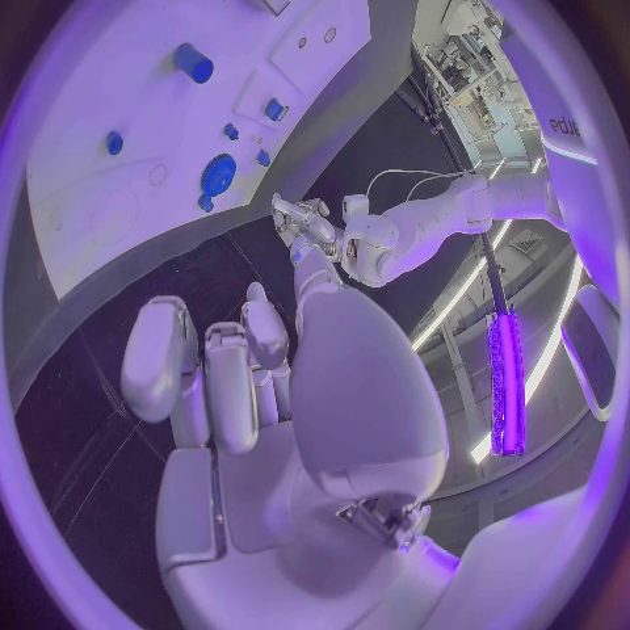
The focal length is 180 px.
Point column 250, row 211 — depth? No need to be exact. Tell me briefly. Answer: That's 0.43 m.
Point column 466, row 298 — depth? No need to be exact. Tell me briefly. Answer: That's 2.46 m.
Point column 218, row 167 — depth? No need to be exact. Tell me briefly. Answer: That's 0.20 m.
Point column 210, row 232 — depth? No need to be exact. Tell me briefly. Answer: That's 0.34 m.
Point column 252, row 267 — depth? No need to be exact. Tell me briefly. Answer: That's 0.91 m.
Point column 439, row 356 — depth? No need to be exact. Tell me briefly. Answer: That's 2.47 m.
